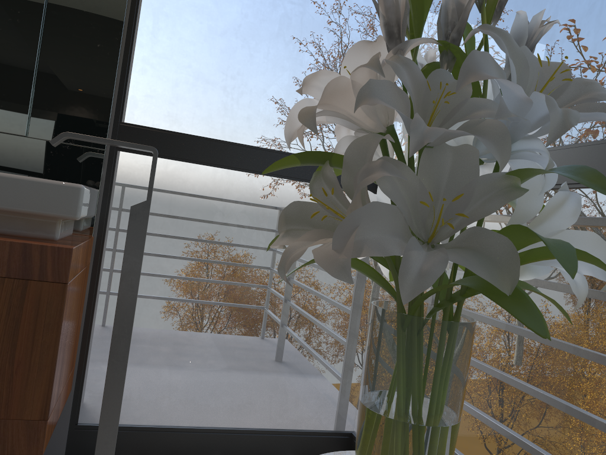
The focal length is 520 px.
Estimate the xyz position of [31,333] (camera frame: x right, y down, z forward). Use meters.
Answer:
(-0.62, 0.25, 1.19)

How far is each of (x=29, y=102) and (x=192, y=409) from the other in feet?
17.2

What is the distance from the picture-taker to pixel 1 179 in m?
1.22

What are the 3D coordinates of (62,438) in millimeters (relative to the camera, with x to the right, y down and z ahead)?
(-761, 684, 1659)

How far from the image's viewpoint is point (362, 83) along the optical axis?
2.14 feet

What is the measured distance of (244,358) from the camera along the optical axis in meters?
7.28

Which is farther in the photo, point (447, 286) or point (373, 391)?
point (373, 391)

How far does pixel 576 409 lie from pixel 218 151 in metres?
4.17

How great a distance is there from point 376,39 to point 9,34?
1.35 m

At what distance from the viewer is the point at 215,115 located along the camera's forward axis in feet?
13.8

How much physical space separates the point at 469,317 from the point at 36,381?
99cm

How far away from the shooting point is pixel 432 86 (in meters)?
0.63

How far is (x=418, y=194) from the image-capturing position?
2.00ft

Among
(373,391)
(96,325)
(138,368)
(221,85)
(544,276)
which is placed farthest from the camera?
(96,325)

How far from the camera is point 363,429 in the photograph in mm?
690

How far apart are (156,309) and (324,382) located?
12.9 feet

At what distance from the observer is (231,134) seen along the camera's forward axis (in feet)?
14.0

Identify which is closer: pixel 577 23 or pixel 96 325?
pixel 577 23

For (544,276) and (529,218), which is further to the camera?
(544,276)

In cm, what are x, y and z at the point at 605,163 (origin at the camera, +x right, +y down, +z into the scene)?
(58, -11, 101)

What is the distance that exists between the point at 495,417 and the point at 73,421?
5262 cm

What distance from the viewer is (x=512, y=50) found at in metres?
0.61

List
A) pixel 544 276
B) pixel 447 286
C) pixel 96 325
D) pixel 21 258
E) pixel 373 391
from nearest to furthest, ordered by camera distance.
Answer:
pixel 447 286 → pixel 373 391 → pixel 21 258 → pixel 544 276 → pixel 96 325
